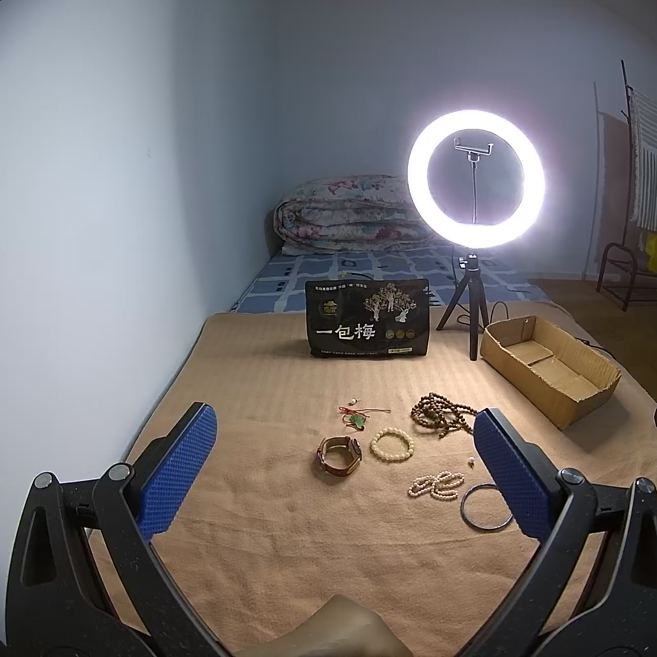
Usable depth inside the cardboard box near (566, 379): 5.6 centimetres
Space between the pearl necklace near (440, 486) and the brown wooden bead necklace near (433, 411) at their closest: 7.5 centimetres
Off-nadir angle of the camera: 62°
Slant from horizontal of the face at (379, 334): 71°
